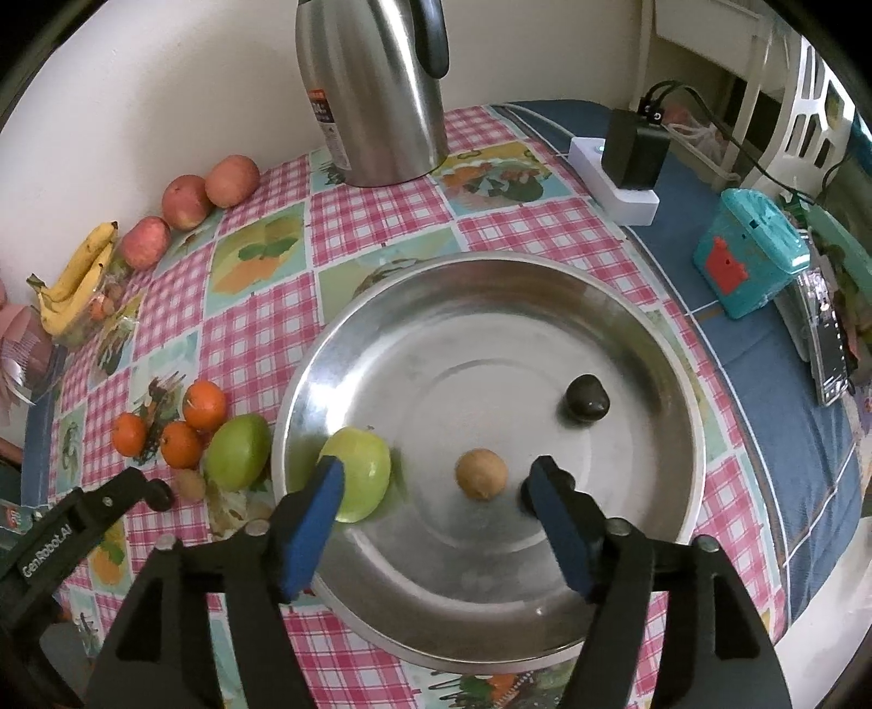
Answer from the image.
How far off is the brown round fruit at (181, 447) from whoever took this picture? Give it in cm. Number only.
18.4

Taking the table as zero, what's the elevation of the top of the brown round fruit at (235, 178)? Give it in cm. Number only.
5.5

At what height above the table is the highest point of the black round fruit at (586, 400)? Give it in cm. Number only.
1.9

